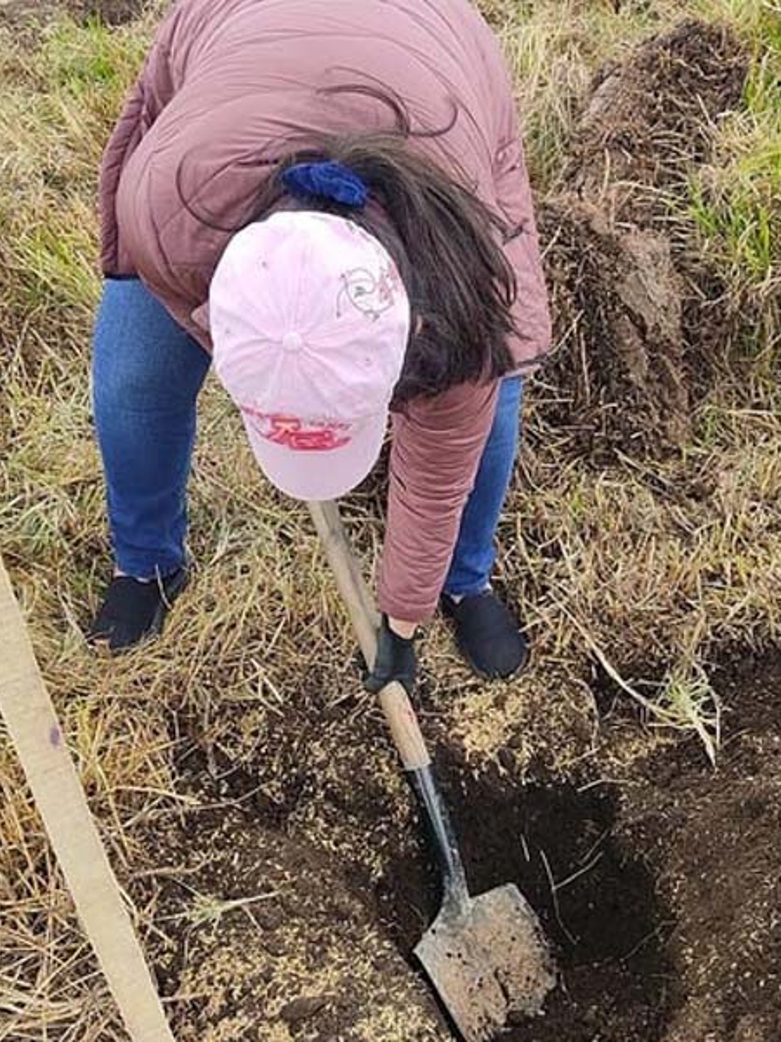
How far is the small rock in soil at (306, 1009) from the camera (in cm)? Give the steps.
Endpoints: (284, 1020), (324, 996)
True size ~ 6.5 cm
Size in the image = sqrt((324 - 284)**2 + (1020 - 996)**2) = 47 px
Focal length ~ 1250 px
Distance = focal length * true size / size in the image = 1250 * 6.5 / 47 = 172.9 cm
